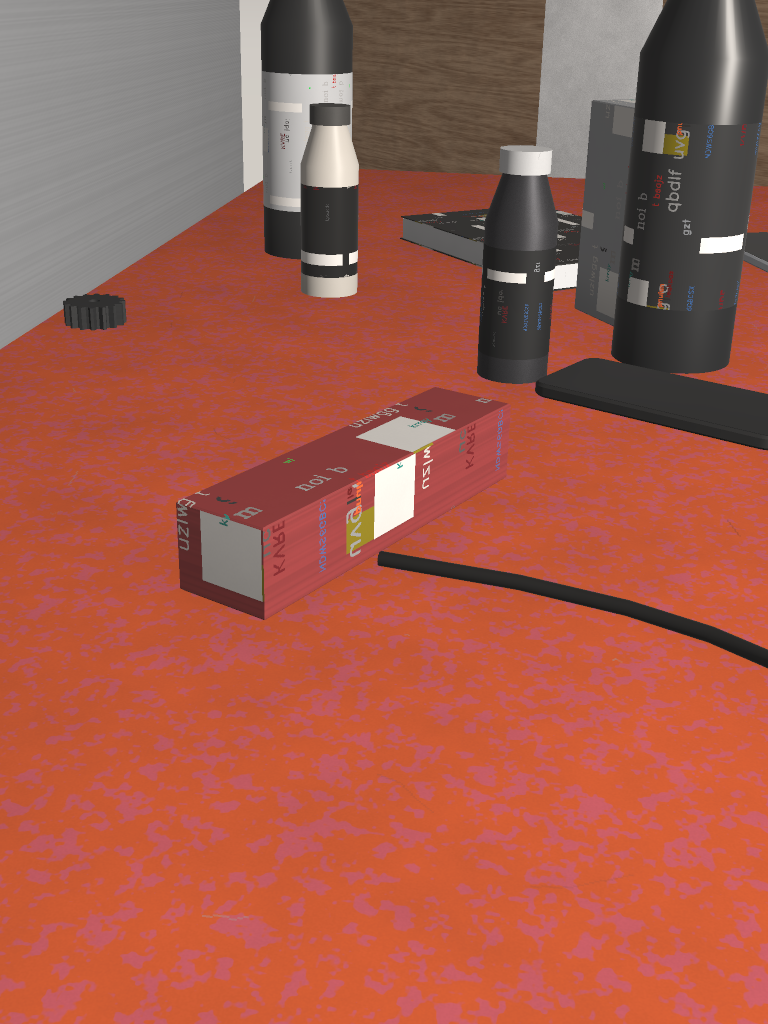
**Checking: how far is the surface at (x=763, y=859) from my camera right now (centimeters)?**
35.1 cm

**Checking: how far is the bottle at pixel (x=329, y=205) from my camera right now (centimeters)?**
91.5 cm

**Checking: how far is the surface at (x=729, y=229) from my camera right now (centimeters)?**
75.0 cm

